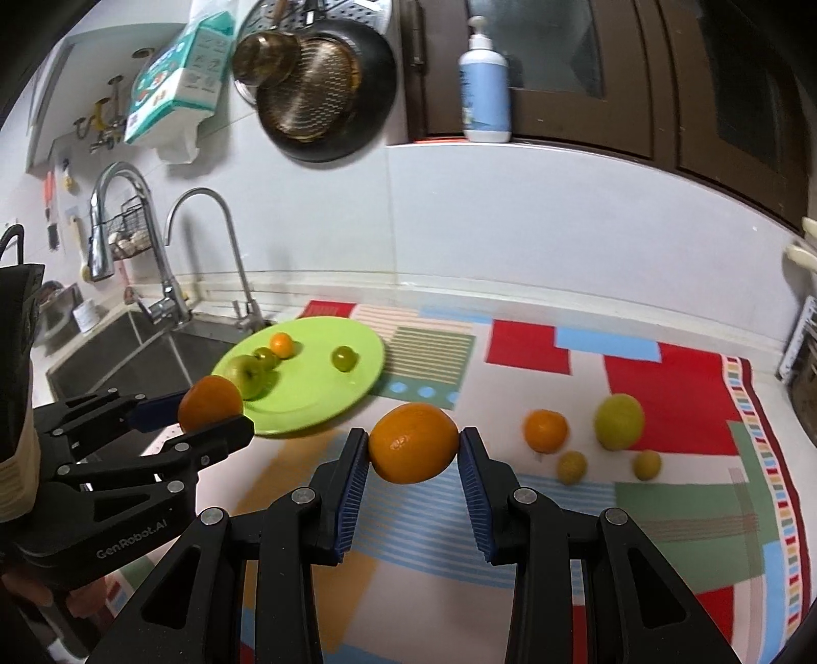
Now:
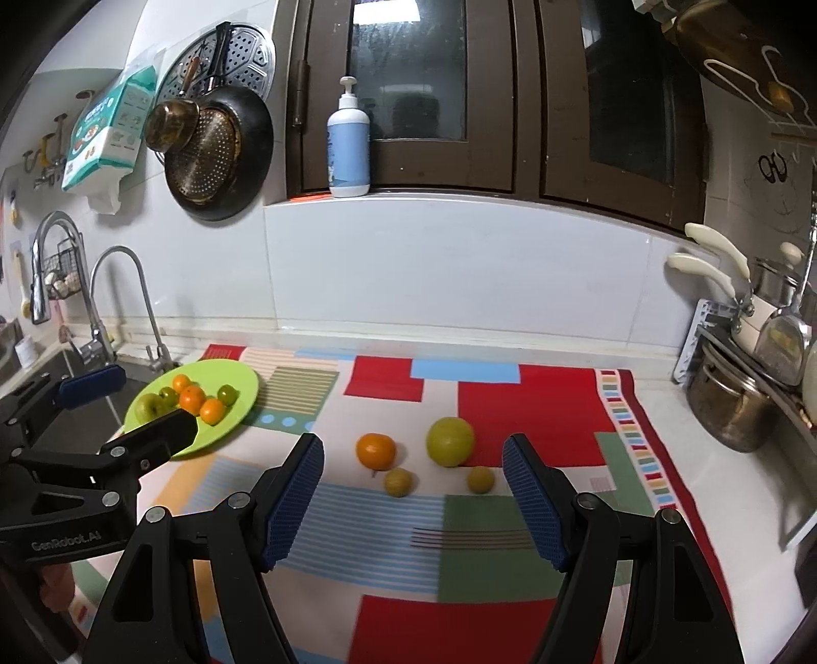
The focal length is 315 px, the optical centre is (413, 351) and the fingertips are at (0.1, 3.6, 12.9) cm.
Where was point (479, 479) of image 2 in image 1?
[651, 465]
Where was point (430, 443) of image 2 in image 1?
[601, 423]
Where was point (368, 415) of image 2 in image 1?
[517, 387]
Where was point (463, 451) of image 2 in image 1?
[635, 432]
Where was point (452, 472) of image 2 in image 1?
[616, 456]
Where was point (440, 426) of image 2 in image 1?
[612, 403]
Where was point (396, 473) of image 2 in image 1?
[571, 456]
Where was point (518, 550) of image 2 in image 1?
[683, 541]
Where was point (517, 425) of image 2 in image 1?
[665, 407]
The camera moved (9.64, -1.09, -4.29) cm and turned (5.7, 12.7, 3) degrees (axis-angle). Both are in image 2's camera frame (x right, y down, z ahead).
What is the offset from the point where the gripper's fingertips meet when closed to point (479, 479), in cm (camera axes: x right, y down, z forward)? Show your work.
In image 1: (651, 465)
Lens distortion: too large to triangulate
Depth by eye ≈ 26.7 cm
Right of the camera ≈ 6.1 cm
Down from the camera ≈ 11.7 cm
Offset = (right, down, depth) − fingertips = (6.1, 11.7, 26.7) − (0.1, 3.6, 12.9) = (6.0, 8.1, 13.8) cm
Is that point where the fingertips would close? no
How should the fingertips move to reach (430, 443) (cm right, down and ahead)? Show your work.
In image 1: (601, 423)
Lens distortion: too large to triangulate
Depth by eye ≈ 29.8 cm
Right of the camera ≈ 1.7 cm
Down from the camera ≈ 9.0 cm
Offset = (right, down, depth) − fingertips = (1.7, 9.0, 29.8) − (0.1, 3.6, 12.9) = (1.6, 5.4, 16.9) cm
Is that point where the fingertips would close? no
